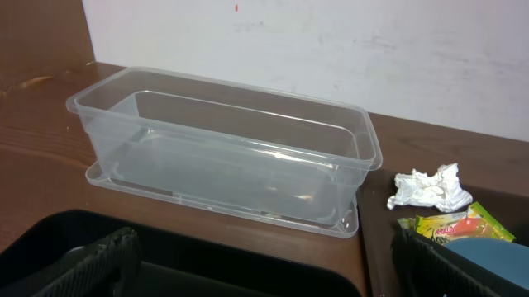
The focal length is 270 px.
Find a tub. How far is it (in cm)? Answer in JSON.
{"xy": [231, 157], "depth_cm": 26.3}
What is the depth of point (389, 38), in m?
0.52
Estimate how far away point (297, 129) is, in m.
0.38
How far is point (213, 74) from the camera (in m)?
0.63
